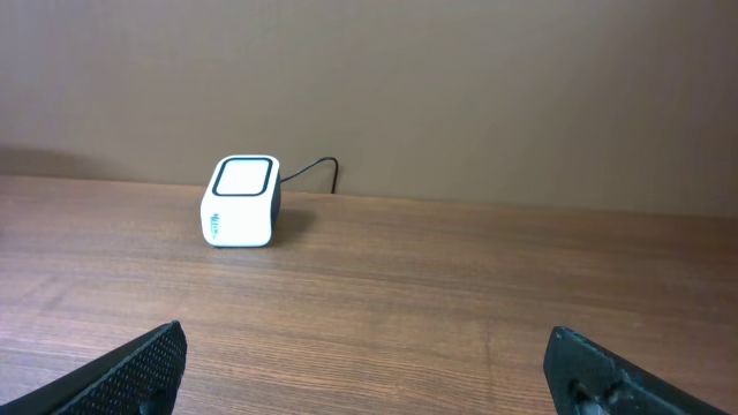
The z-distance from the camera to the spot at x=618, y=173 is 57.1 cm.
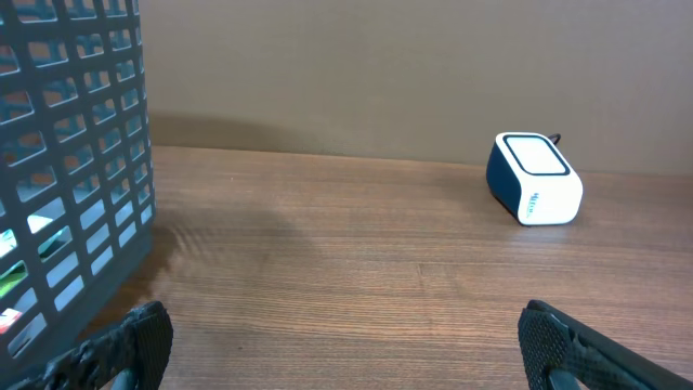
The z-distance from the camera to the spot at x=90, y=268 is 26.6 cm.
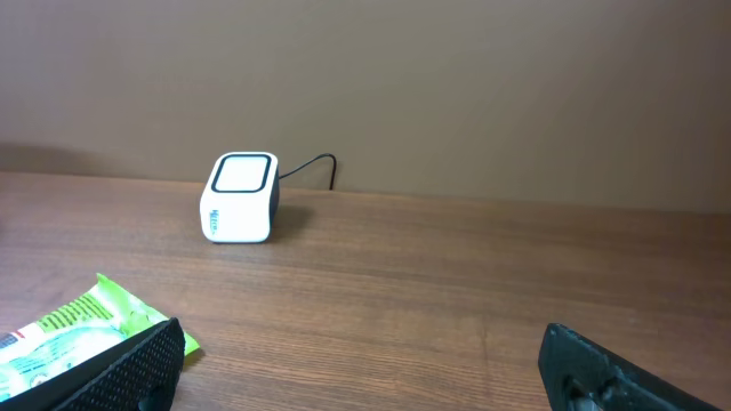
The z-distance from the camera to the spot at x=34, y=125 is 67.9 cm.
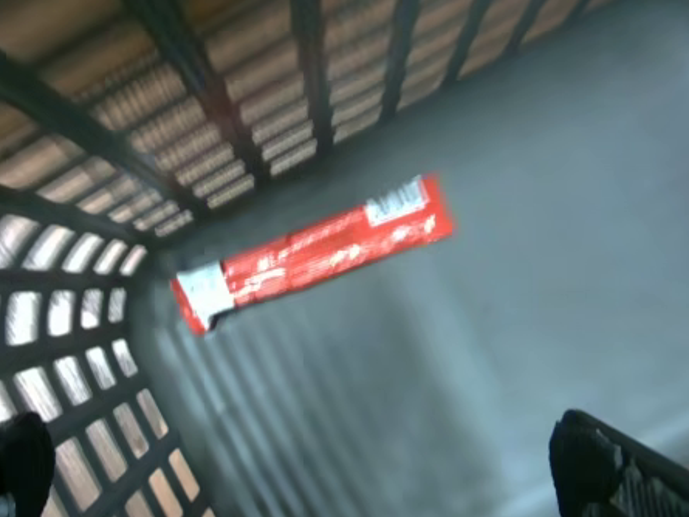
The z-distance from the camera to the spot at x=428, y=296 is 27.8 cm.
